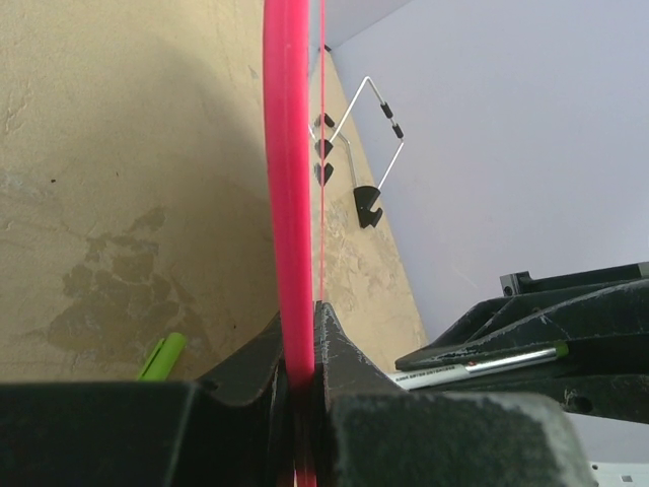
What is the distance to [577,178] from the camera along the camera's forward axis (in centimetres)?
64.9

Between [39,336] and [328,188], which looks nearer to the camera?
[39,336]

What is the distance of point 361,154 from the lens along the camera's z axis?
0.753 meters

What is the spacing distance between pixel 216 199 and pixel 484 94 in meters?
0.575

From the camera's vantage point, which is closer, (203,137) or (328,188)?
(203,137)

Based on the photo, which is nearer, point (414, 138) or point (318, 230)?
point (318, 230)

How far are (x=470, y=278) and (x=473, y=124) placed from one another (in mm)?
282

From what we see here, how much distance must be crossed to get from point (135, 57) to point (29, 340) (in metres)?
0.227

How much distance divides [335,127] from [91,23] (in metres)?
0.430

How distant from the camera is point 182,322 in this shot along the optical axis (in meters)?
0.261

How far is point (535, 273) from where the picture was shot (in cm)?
68.2

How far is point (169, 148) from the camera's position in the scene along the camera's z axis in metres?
0.305

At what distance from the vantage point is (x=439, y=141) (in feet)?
2.437

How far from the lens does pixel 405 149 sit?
0.772m

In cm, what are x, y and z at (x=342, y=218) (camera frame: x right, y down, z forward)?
(1.6, -4.0, 56.5)

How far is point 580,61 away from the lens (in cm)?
64.0

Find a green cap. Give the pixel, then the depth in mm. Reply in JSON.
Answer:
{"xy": [163, 357], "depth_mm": 232}

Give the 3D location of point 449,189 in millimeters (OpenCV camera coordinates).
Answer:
(222, -108, 739)
